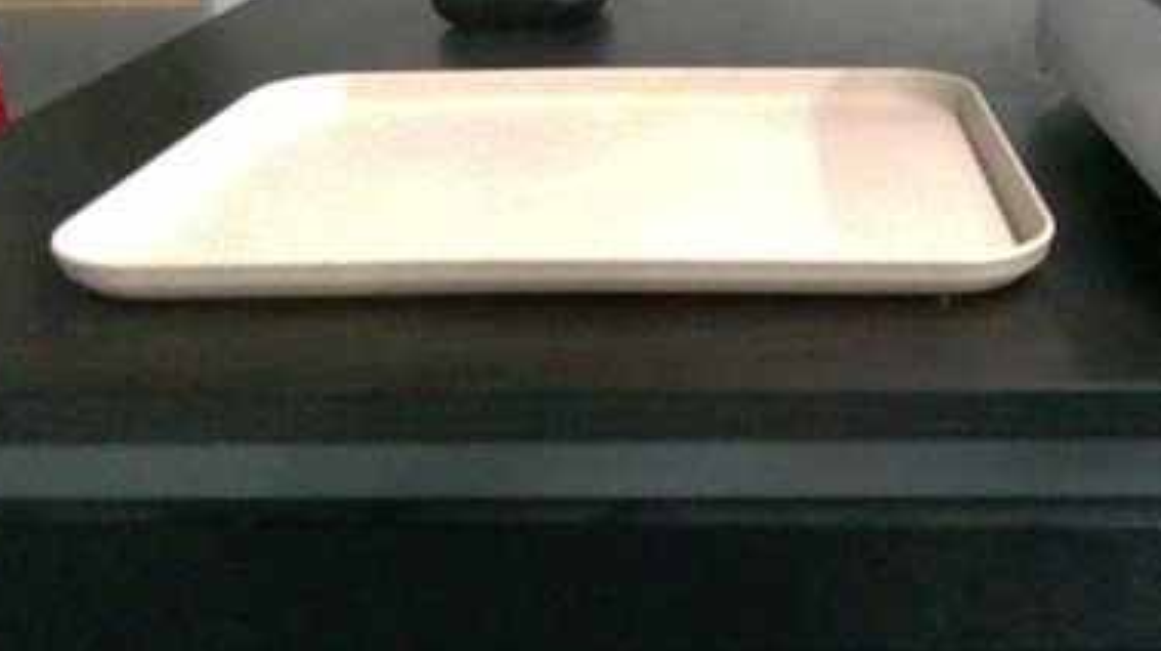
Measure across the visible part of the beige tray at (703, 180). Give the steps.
Actual size ~ 31.0 cm
Opposite edges: (114, 186), (1029, 178)
Apparent size = sqrt((1029 - 114)**2 + (186 - 178)**2) = 915 px
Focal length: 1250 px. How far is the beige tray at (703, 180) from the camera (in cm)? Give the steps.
Depth = focal length * actual size / apparent size = 1250 * 31.0 / 915 = 42.3 cm
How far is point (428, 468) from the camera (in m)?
0.331
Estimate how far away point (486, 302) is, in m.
0.366
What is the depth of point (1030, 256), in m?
0.357
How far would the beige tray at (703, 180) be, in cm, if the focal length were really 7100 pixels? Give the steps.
Depth = focal length * actual size / apparent size = 7100 * 31.0 / 915 = 240.5 cm
